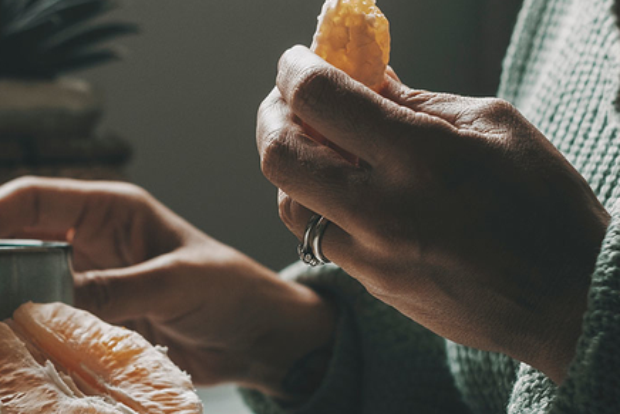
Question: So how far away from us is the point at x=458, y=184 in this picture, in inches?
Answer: about 14.7 inches

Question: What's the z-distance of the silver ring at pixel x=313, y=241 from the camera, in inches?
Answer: about 16.3 inches

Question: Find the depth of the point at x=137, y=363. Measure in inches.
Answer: about 15.6 inches

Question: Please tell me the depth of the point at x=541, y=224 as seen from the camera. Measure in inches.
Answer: about 14.9 inches

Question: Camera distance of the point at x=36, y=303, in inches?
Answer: about 16.4 inches

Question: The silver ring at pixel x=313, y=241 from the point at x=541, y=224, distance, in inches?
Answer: about 3.0 inches

